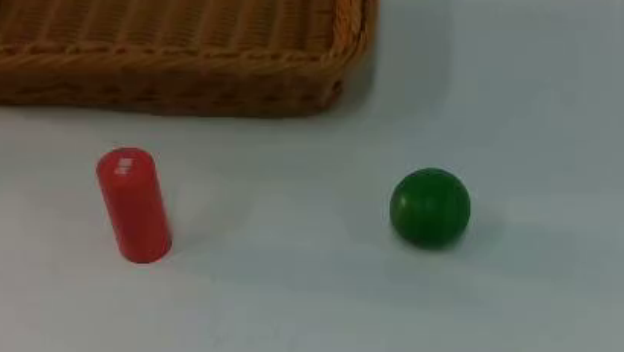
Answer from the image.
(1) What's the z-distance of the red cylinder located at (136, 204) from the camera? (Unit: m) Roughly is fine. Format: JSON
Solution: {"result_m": 0.48}
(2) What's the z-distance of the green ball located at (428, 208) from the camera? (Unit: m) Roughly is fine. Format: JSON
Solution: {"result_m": 0.49}
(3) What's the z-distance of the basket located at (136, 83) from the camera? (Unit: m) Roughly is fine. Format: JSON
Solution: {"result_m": 0.56}
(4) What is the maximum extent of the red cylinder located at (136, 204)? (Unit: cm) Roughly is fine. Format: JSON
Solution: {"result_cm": 7}
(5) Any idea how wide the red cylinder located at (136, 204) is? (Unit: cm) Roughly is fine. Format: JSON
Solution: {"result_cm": 3}
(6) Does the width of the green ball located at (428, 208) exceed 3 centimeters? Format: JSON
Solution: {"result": true}
